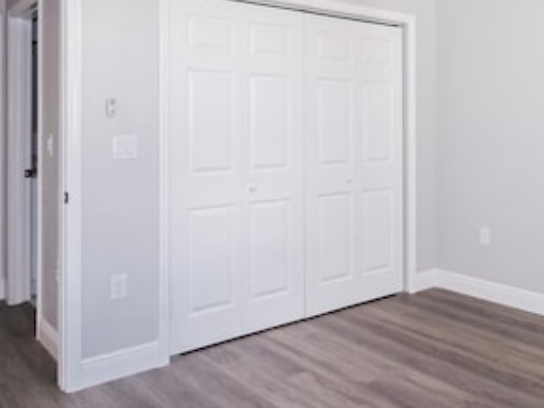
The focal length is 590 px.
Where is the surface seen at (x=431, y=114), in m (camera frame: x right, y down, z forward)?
(1.29, -0.72, 4.56)

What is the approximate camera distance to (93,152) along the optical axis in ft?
10.7

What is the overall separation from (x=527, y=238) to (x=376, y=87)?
1.57m

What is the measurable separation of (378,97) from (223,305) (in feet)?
6.07

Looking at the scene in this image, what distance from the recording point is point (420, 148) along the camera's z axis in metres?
4.53

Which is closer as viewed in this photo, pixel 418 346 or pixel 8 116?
pixel 418 346

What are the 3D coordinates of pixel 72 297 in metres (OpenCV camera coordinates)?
(-0.96, 0.44, 3.30)

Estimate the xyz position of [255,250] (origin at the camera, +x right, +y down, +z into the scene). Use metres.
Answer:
(-0.08, 0.28, 3.93)

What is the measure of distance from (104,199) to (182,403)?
3.60ft

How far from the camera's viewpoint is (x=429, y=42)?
175 inches

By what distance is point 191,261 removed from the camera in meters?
3.70

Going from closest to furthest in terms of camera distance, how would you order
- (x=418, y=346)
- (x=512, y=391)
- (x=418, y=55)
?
(x=512, y=391) → (x=418, y=346) → (x=418, y=55)

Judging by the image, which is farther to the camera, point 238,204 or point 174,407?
point 238,204

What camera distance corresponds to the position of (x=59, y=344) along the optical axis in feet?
11.4

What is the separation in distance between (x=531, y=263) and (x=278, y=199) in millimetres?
1817

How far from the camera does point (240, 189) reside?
382cm

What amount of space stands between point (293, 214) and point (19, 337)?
183cm

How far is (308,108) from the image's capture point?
4020mm

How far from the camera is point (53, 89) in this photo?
3.64 metres

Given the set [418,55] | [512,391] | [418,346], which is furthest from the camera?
[418,55]

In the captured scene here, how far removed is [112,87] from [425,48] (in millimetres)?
2432

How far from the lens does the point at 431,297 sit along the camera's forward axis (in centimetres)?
447
